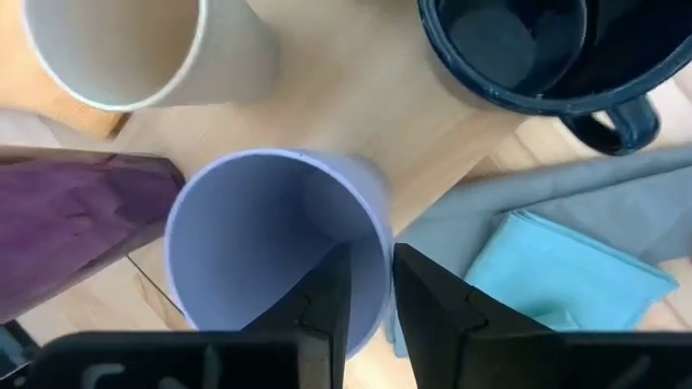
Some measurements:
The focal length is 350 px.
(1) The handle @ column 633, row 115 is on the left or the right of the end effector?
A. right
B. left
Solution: A.
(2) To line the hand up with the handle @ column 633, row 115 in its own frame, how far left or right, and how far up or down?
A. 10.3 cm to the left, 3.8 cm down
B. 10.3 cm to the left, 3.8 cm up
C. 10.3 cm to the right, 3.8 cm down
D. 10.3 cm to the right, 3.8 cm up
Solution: D.
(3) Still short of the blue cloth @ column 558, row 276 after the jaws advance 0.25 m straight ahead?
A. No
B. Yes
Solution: A.
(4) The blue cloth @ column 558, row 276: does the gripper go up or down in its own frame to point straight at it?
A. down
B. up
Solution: A.
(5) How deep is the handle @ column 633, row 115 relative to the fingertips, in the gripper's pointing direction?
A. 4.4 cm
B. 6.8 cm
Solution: A.
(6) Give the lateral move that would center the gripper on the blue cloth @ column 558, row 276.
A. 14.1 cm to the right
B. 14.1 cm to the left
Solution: A.
